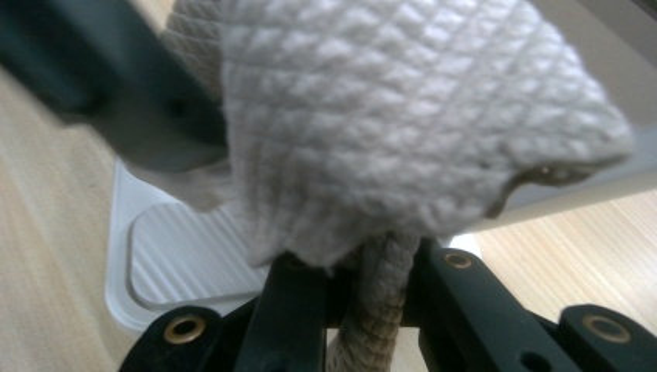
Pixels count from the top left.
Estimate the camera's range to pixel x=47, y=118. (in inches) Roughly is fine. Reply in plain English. Approximately 6 in.
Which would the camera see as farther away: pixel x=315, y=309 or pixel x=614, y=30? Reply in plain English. Pixel x=614, y=30 is the farther one.
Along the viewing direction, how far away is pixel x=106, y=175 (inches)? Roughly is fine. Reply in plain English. The depth is 6 in.
